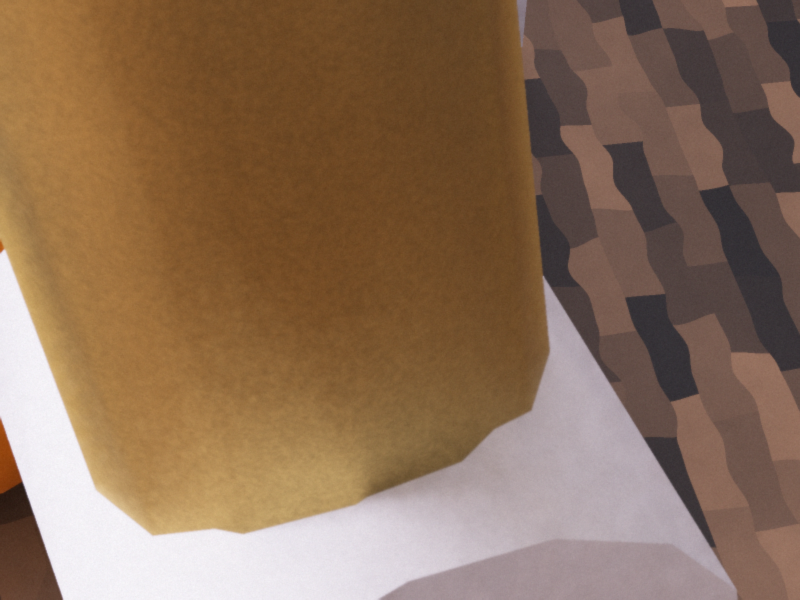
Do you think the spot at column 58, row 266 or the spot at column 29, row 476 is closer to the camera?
The spot at column 58, row 266.

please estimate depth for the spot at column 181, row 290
9.0 inches.

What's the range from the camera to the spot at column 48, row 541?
11.9 inches.

